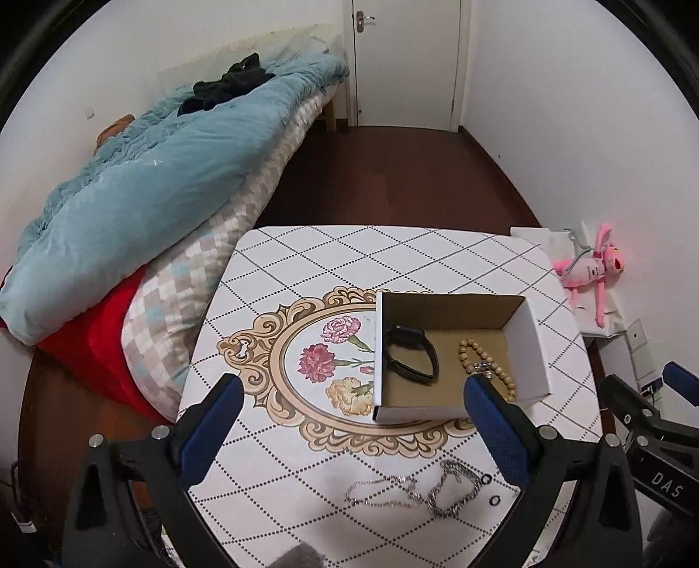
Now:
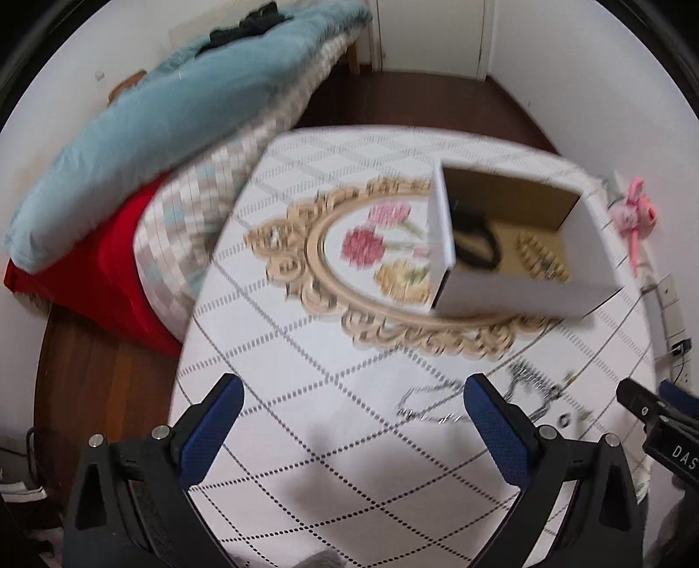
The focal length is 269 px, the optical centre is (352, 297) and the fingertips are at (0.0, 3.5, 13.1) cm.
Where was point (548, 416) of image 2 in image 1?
[478, 498]
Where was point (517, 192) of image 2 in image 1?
[459, 304]
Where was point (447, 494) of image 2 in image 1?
[389, 557]
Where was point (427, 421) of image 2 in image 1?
[369, 505]
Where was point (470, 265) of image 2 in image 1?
[409, 381]
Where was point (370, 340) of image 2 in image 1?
[322, 444]
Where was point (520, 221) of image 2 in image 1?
[464, 326]
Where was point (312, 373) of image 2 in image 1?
[278, 468]
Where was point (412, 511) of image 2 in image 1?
out of view
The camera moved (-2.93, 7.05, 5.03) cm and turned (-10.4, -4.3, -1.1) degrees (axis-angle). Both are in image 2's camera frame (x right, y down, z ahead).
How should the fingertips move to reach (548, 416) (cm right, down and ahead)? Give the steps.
In image 1: (478, 498)
Lens distortion: too large to triangulate
Depth: about 17.5 cm
Right of the camera: about 17.6 cm
Down from the camera: about 10.7 cm
From the fingertips = (right, down, depth) - fingertips = (17.6, 10.7, 17.5) - (0.0, 3.5, 13.1) = (17.6, 7.2, 4.4) cm
Between the fingers? no
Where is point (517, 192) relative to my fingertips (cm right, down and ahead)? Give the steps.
In image 1: (459, 304)
Lens distortion: too large to triangulate
Depth: about 22.4 cm
Right of the camera: about 17.0 cm
Down from the camera: about -10.8 cm
From the fingertips = (right, down, depth) - fingertips = (17.0, -10.8, 22.4) - (0.0, 3.5, 13.1) = (17.0, -14.3, 9.3) cm
Between the fingers? no
